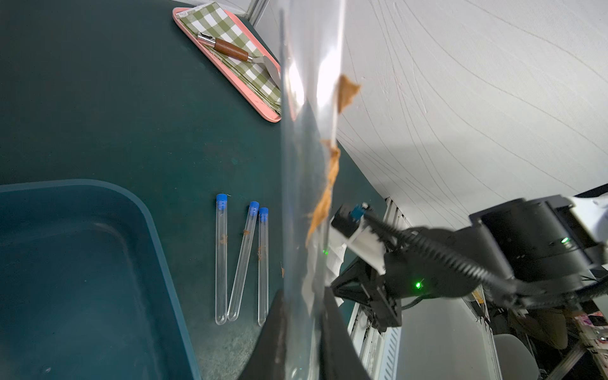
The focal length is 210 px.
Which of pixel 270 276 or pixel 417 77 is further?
pixel 417 77

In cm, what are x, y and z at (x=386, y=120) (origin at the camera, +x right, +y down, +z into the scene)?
(25.0, -17.1, 62.5)

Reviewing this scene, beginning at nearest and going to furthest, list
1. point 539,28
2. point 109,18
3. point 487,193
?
point 109,18 < point 539,28 < point 487,193

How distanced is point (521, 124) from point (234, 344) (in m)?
0.712

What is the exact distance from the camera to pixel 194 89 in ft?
1.302

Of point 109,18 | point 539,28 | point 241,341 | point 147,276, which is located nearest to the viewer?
point 147,276

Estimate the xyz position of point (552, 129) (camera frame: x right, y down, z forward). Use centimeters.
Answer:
(56.4, -11.3, 47.7)

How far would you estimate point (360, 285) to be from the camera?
0.303 m

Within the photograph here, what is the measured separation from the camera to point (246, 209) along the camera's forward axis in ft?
1.142

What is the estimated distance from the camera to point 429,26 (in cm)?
49.8

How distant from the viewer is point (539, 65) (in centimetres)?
44.2

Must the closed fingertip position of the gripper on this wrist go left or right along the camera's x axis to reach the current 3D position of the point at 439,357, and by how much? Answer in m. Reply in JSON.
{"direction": "right", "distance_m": 0.320}

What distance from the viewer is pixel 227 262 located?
290 mm

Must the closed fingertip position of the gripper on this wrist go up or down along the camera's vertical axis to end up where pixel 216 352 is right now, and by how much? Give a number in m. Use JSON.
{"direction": "down", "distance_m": 0.128}

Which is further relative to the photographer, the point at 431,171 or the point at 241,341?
the point at 431,171

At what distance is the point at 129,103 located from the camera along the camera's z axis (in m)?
0.306

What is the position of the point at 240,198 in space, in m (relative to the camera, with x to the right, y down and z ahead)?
(-0.099, 0.024, 0.350)

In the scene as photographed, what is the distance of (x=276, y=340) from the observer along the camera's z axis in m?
0.066

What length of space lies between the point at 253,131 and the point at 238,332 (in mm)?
329

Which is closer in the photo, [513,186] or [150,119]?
[150,119]

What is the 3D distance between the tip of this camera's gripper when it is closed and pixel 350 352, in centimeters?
3.6

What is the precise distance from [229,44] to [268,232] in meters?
0.399

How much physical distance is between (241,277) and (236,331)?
5.8cm

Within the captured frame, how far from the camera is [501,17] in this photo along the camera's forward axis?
1.442ft

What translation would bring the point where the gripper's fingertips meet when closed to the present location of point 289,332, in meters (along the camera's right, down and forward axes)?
(-0.004, -0.001, -0.020)

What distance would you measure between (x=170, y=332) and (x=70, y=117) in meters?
0.261

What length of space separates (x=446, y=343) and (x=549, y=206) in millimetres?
490
